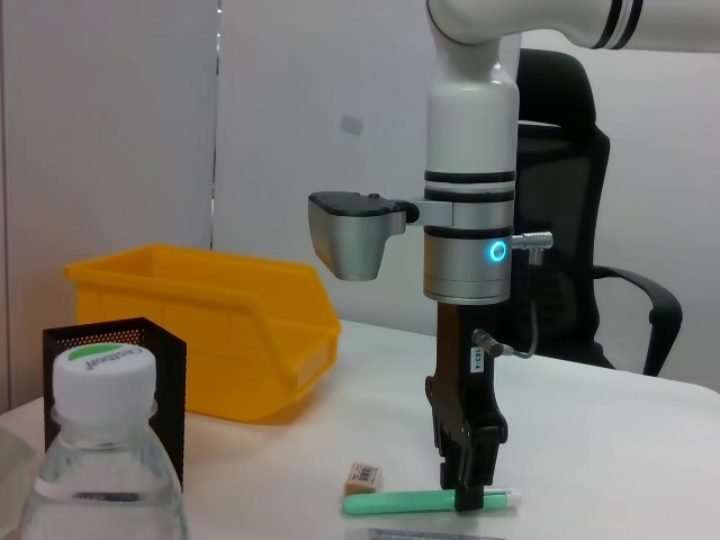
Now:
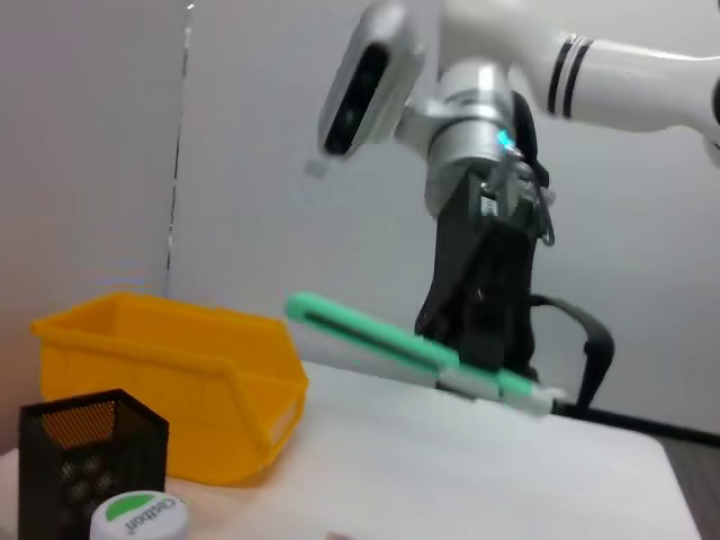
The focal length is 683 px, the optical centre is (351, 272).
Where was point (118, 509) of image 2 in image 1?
[82, 353]
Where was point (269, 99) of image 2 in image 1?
[302, 57]
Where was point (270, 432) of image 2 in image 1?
[297, 368]
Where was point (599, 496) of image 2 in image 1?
[646, 437]
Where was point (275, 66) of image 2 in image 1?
[306, 23]
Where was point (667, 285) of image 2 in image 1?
out of view
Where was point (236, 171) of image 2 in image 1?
[273, 132]
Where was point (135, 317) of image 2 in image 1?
[170, 268]
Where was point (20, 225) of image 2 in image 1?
[55, 175]
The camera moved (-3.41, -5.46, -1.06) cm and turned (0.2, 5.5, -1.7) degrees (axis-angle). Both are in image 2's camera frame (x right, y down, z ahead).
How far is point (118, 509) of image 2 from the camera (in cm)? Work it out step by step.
In image 1: (82, 353)
Lens distortion: small
Corrected for the turn = (82, 353) rotated by (-0.2, -5.5, 1.7) degrees = (0, 350)
Parallax in y = 350 - 509 = -159 px
Pixels from centre = 350 - 272 = 78 px
Depth = (focal length × move down - pixels from centre × move ahead) / parallax = (683 × (-5.46) - 78 × (-1.06)) / (-159) = (-3729.18 - (-82.68)) / (-159) = -3646.5 / (-159) = 22.9 cm
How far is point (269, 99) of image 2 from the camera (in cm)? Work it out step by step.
In image 1: (302, 57)
Lens distortion: small
Corrected for the turn = (302, 57) rotated by (-0.2, -5.5, 1.7) degrees = (242, 55)
Parallax in y = 55 - 99 = -44 px
Pixels from centre = 55 - 272 = -217 px
Depth = (focal length × move down - pixels from centre × move ahead) / parallax = (683 × (-5.46) - (-217) × (-1.06)) / (-44) = (-3729.18 - 230.02) / (-44) = -3959.2 / (-44) = 90.0 cm
